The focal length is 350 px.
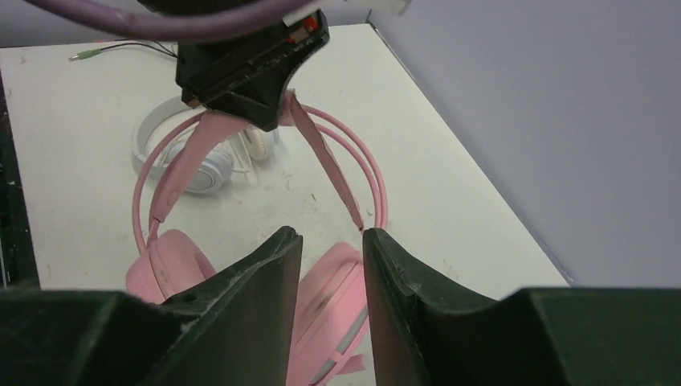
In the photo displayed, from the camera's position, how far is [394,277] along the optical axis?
8.9 centimetres

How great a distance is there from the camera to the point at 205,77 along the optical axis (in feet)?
0.683

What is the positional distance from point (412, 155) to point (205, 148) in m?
0.443

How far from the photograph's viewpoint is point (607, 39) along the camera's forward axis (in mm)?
468

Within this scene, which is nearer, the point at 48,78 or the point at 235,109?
the point at 235,109

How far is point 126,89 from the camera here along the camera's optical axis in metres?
0.545

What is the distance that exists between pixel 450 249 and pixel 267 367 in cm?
52.0

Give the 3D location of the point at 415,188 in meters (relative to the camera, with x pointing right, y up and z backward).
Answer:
(0.136, 0.007, -0.614)

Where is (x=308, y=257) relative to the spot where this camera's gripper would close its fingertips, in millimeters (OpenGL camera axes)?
(-38, -73, -338)

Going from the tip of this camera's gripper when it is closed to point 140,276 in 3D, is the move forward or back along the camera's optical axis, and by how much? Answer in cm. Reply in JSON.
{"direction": "forward", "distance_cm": 7.1}

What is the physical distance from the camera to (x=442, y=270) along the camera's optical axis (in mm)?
540

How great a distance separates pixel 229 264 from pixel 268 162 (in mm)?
176

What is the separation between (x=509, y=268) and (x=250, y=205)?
1.423 feet

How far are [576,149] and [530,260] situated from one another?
0.199 meters

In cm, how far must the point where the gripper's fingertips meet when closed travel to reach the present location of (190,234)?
36.3

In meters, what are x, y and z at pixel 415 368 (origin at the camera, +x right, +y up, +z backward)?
(0.014, -0.032, -0.063)

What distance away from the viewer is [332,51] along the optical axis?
2.466ft

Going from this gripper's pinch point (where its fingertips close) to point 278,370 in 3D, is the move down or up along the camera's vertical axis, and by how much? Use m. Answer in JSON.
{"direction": "down", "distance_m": 0.035}

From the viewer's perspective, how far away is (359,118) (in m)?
0.665

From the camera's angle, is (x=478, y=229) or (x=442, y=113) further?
(x=442, y=113)

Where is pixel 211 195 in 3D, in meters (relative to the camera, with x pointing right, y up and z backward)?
(-0.179, -0.005, -0.494)

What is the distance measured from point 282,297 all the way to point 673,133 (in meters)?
0.563

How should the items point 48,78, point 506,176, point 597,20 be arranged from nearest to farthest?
point 597,20 → point 48,78 → point 506,176

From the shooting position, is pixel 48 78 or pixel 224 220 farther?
pixel 48 78

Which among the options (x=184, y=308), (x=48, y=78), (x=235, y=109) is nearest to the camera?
(x=184, y=308)

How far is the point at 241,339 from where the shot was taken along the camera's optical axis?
6.7cm

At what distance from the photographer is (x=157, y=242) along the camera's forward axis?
0.234m
